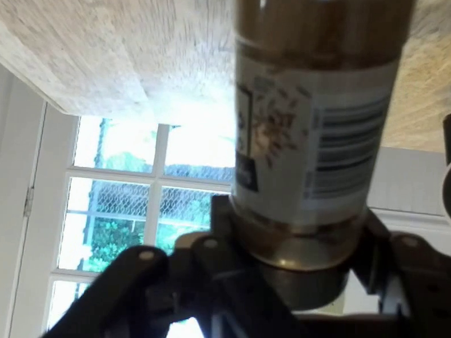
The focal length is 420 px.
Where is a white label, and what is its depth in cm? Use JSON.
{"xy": [311, 113], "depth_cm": 10.0}
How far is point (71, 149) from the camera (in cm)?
153.1
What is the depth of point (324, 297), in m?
0.129
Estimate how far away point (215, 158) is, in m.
1.617
